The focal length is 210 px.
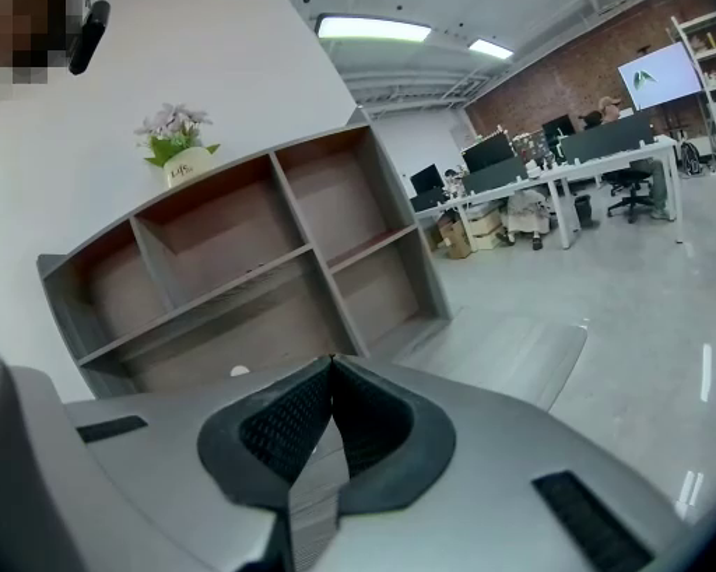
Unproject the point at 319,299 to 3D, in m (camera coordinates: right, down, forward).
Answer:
(-0.101, 0.038, 0.553)

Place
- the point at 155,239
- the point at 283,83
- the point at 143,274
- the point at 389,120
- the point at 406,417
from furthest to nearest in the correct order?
the point at 389,120 > the point at 283,83 > the point at 143,274 > the point at 155,239 > the point at 406,417

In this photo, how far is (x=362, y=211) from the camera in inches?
22.69

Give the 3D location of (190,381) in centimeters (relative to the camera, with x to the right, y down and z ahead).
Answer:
(-42.3, 26.4, 44.1)

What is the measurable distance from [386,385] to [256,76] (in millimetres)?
785

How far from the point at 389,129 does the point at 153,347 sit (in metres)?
4.736

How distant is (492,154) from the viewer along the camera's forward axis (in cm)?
191.8

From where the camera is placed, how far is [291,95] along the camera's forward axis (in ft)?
1.478

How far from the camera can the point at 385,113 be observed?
349.7cm

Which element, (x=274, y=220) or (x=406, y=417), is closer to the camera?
(x=406, y=417)

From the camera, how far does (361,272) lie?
0.593 m

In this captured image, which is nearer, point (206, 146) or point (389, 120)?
point (206, 146)

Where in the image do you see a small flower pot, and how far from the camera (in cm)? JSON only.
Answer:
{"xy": [178, 140], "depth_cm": 26.7}

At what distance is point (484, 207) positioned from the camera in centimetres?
258.7

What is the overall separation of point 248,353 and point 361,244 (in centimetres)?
41.4

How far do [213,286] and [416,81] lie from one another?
13.865 ft

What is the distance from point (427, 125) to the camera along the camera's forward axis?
3888mm

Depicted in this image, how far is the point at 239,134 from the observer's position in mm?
417
